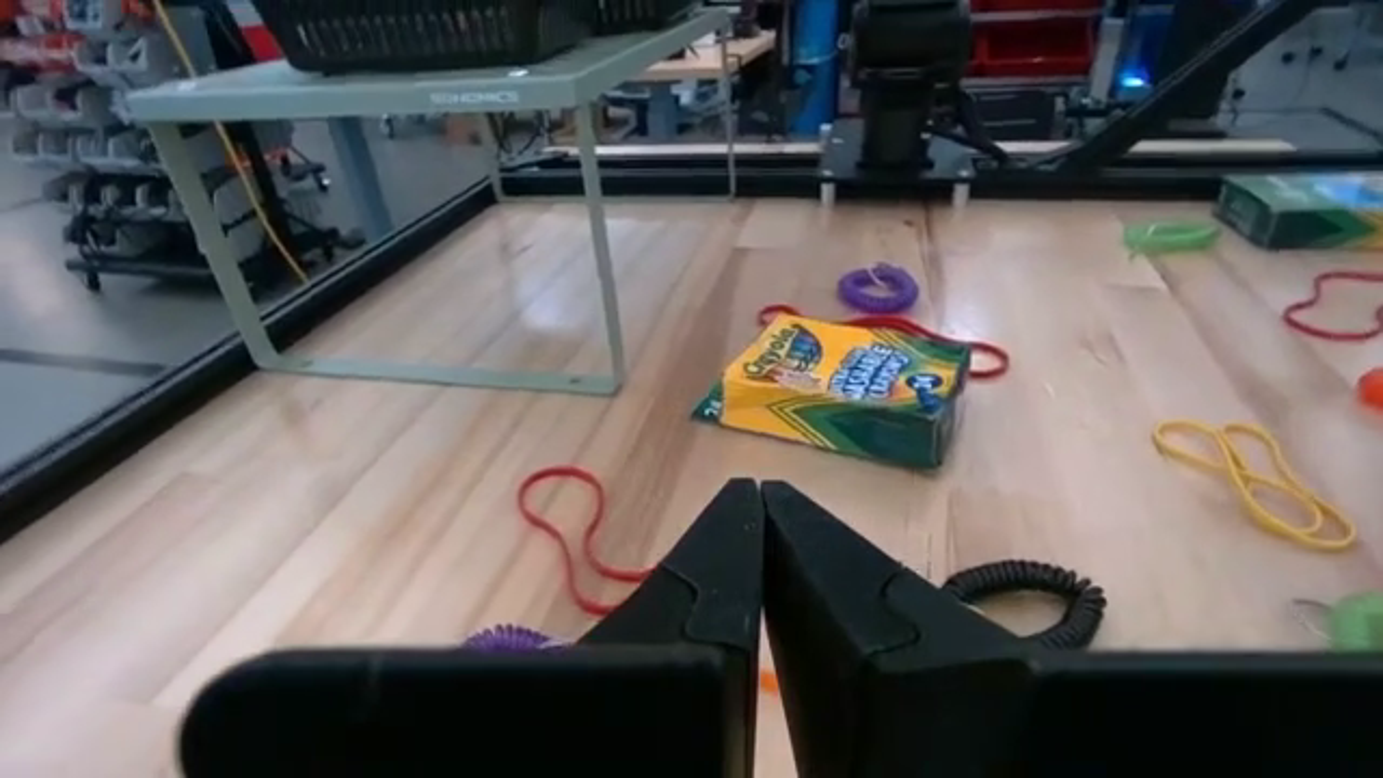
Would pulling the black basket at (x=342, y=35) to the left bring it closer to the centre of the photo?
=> no
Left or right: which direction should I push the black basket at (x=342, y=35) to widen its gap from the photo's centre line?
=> left
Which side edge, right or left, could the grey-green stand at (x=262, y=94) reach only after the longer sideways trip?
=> right
